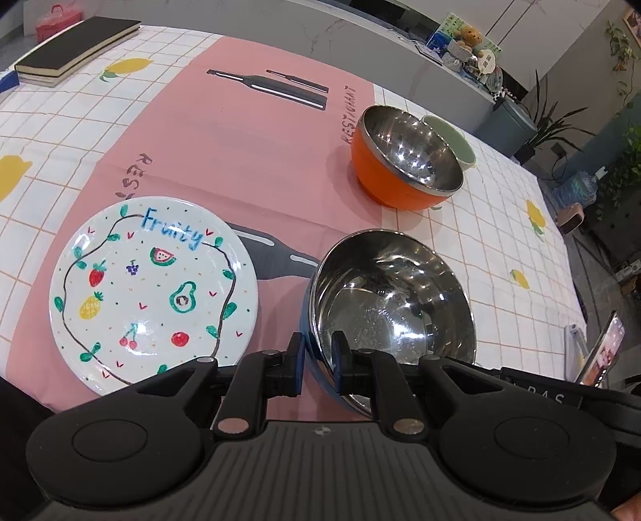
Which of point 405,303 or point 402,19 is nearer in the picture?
point 405,303

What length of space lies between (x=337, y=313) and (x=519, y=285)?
34.2 centimetres

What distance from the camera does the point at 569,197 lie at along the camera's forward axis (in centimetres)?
178.2

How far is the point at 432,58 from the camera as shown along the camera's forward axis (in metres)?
1.210

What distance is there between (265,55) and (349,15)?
122.4 cm

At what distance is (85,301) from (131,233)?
0.061 m

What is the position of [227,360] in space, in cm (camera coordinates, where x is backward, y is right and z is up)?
(-17.4, -5.8, -5.8)

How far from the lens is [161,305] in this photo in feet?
0.580

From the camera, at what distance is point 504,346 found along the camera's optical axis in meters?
0.311

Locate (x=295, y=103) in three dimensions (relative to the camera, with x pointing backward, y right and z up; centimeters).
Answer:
(-36.5, -3.5, 22.4)

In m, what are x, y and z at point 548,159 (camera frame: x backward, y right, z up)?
(-1.790, 1.844, 0.878)

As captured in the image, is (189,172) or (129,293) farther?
(189,172)

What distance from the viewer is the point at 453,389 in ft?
0.238

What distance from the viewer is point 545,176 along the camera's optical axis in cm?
193.0

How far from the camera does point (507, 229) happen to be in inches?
17.10

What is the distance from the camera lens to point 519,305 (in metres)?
0.356

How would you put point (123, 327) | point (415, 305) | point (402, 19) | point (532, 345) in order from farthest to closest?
point (402, 19) > point (532, 345) > point (415, 305) > point (123, 327)

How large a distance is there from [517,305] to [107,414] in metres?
0.448

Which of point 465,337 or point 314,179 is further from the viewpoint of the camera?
point 314,179

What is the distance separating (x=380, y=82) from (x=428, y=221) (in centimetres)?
137.5

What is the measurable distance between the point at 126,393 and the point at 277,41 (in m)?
1.635

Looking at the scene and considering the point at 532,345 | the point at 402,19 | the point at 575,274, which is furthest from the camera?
the point at 575,274

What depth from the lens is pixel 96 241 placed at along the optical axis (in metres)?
0.171
